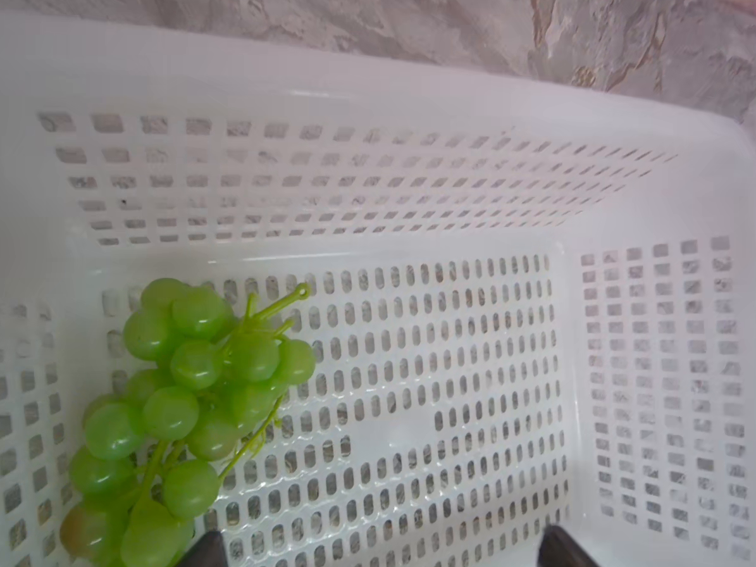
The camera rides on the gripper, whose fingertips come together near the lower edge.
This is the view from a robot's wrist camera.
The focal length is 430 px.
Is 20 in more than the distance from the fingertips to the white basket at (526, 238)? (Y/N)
Y
